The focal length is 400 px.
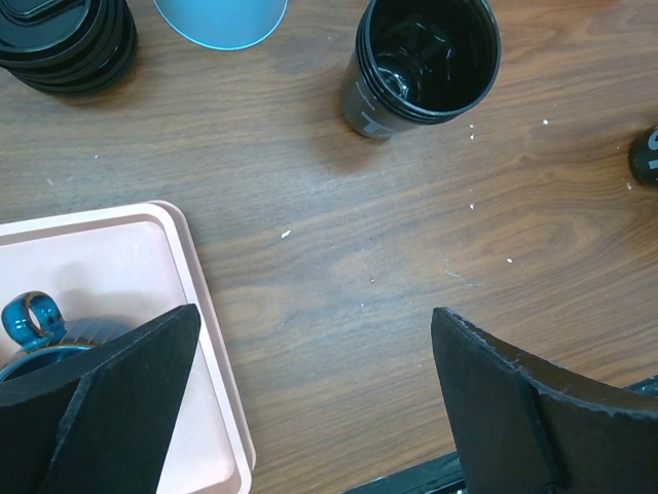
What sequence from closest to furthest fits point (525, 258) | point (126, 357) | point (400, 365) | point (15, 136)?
1. point (126, 357)
2. point (15, 136)
3. point (400, 365)
4. point (525, 258)

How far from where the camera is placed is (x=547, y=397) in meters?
0.072

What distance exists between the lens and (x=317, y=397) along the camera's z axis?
33.8 centimetres

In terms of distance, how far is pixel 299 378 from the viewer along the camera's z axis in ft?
1.097

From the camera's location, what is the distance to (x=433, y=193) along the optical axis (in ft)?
1.188

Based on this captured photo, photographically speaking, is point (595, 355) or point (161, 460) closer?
point (161, 460)

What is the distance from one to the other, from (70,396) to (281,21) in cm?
33.1

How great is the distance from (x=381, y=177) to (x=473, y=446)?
26.9 cm

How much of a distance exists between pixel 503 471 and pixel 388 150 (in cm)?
29.6

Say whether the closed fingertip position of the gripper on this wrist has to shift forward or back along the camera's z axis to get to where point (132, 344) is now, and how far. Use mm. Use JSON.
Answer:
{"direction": "back", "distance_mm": 44}

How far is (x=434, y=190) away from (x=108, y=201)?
0.878ft

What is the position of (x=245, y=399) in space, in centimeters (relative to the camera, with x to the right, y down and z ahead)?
(-7.3, 12.1, 32.4)

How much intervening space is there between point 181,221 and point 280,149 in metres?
0.097

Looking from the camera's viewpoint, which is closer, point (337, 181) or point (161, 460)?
point (161, 460)

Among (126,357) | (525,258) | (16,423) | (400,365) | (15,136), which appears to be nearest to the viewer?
(16,423)

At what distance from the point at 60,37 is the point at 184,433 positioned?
27.3 cm

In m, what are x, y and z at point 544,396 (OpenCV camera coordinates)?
(0.038, 0.027, 0.073)

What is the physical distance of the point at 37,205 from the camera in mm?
286

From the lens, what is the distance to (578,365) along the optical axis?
40.4 cm

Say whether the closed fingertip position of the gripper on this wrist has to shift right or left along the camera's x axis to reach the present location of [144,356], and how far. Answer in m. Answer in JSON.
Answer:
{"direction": "left", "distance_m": 0.043}

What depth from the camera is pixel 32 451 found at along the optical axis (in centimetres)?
6.7

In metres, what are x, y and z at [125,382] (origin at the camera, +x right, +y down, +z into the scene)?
(-0.051, 0.032, 0.097)

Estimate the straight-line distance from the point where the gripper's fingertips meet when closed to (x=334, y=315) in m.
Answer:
0.196

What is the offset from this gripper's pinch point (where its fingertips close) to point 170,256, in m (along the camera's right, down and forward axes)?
(-0.113, -0.020, 0.145)

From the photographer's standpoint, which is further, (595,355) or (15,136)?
(595,355)

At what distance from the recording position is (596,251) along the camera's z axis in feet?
1.337

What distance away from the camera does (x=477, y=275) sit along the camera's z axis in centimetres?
37.4
